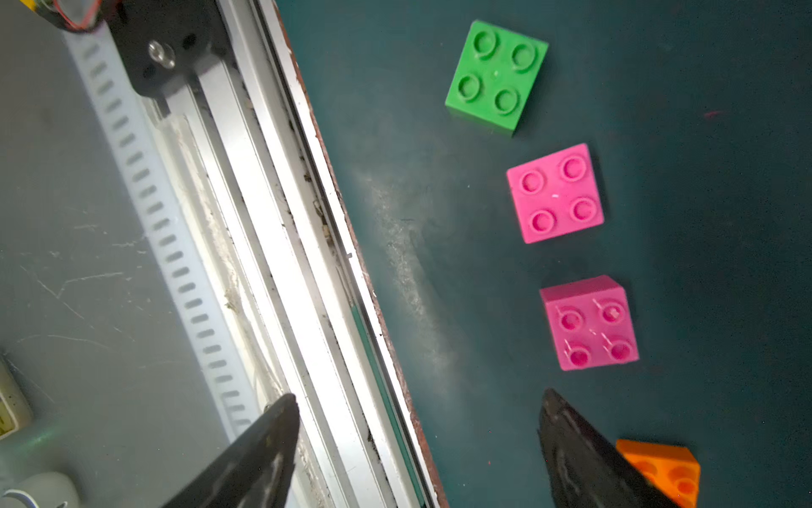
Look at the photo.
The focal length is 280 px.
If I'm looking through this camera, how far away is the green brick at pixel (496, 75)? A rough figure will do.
Looks like 5 inches.
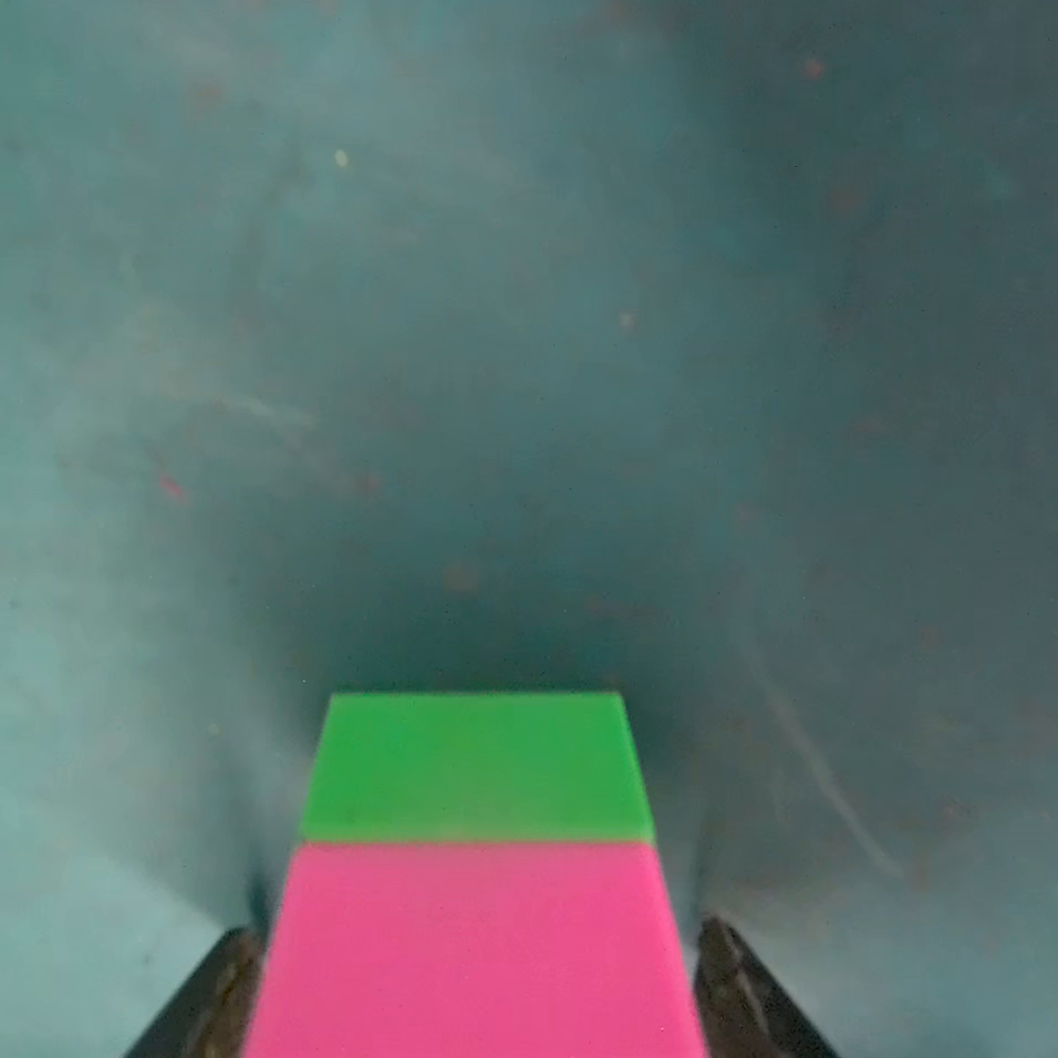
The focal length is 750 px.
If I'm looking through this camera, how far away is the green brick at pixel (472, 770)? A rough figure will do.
Looks like 3 inches.
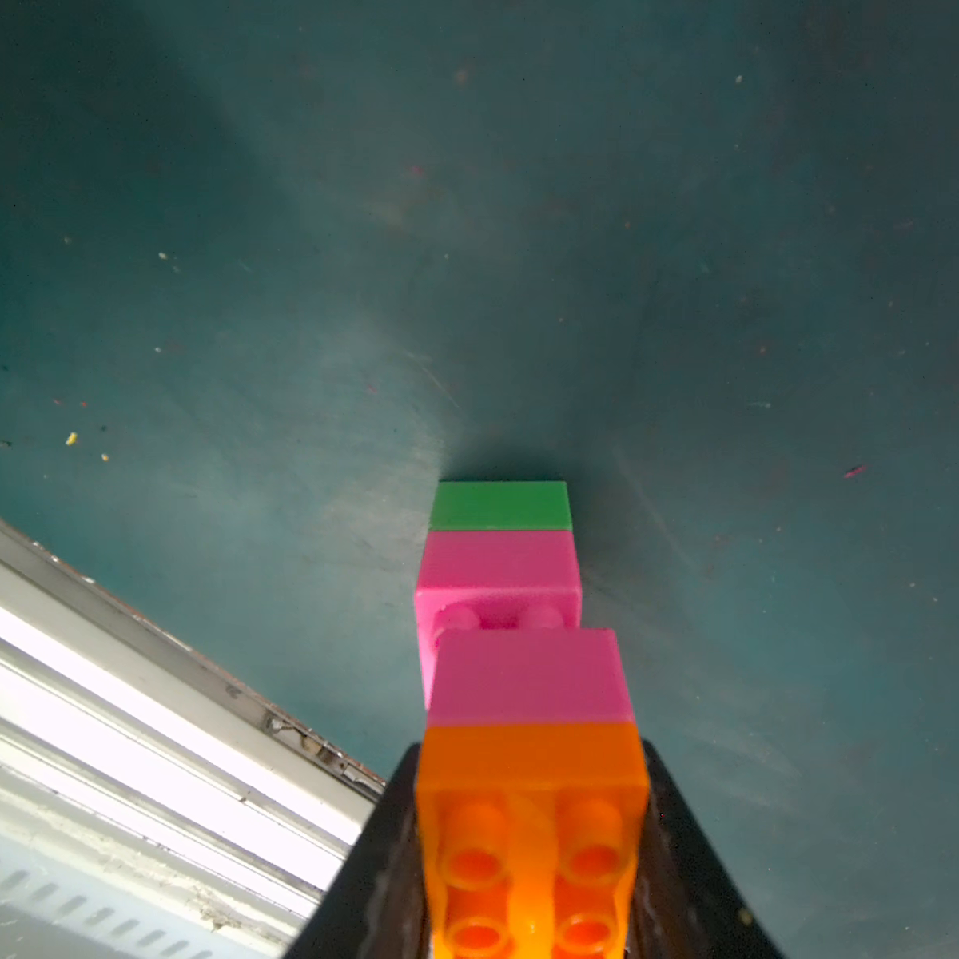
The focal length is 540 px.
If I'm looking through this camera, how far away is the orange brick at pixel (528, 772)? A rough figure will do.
Looks like 3 inches.
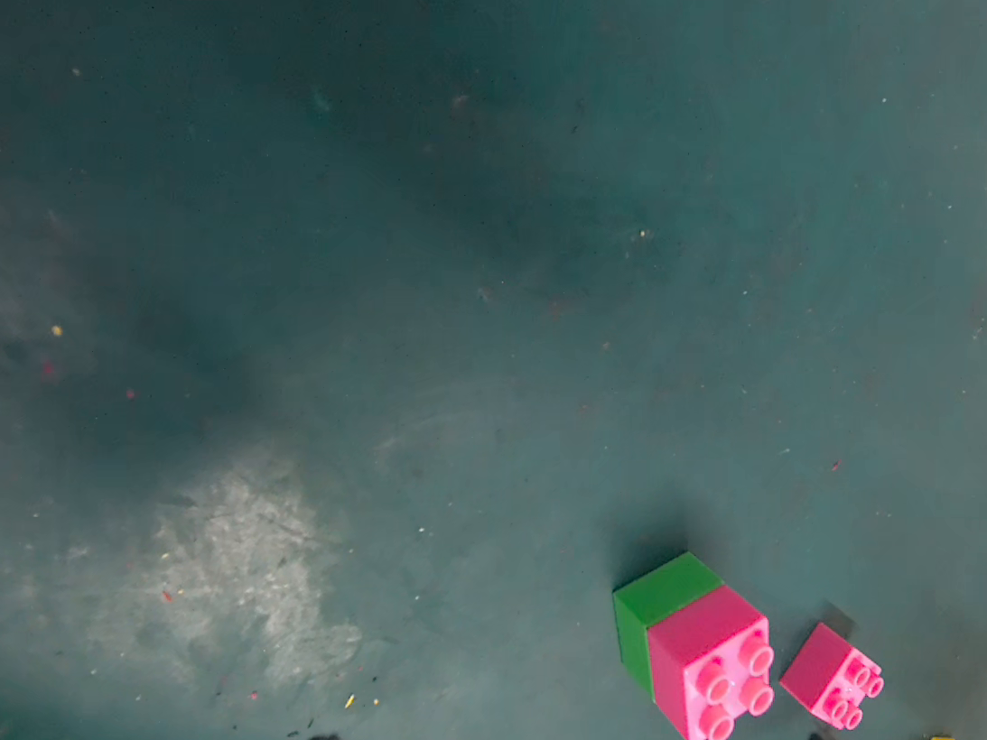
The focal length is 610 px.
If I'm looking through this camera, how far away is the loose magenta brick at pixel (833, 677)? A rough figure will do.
Looks like 10 inches.
